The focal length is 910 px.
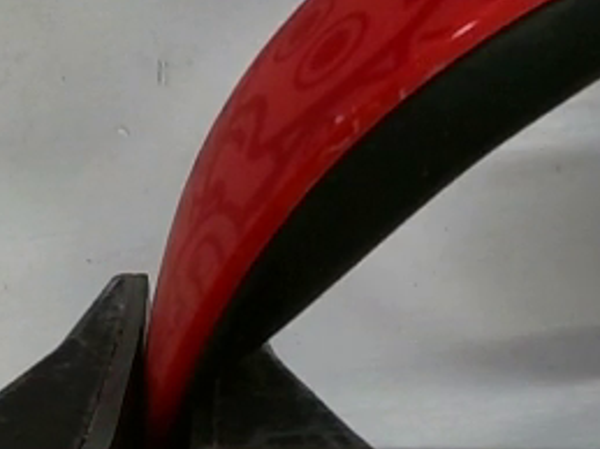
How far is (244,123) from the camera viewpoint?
9.7cm

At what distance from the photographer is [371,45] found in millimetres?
85

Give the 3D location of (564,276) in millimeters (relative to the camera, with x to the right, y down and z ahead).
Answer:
(71, 14, 256)

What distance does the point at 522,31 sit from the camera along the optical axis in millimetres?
79

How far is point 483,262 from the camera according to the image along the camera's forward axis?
0.834 feet

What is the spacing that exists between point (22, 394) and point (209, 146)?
0.034m

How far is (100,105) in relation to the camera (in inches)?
9.27

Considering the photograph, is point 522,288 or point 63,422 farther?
point 522,288

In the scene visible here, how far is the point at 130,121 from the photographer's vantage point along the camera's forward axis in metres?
0.237

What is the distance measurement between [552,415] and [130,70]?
15.6cm

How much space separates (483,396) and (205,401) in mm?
194

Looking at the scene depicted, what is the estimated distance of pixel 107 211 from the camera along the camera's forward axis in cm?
24.8

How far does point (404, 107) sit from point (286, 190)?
0.043ft

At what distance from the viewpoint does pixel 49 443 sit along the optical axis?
0.256ft

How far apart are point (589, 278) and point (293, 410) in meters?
0.186

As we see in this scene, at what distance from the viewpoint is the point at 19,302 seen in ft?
0.849

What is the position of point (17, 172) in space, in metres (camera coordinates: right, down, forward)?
(-0.077, -0.014, 0.243)

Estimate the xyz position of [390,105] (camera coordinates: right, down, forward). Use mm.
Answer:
(8, -11, 81)

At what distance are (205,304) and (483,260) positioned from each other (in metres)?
0.174
